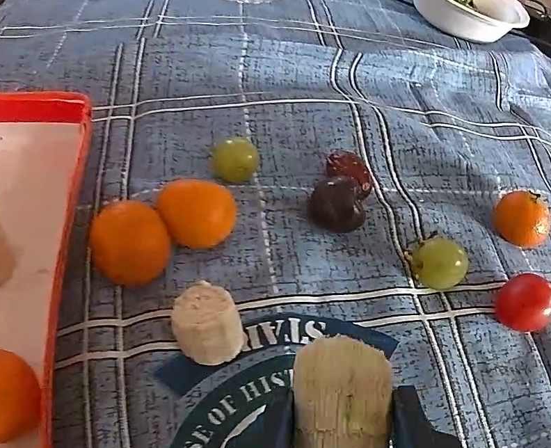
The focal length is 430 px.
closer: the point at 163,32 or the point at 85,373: point at 85,373
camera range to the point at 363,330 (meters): 0.186
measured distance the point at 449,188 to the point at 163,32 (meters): 0.260
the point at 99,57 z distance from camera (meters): 0.261
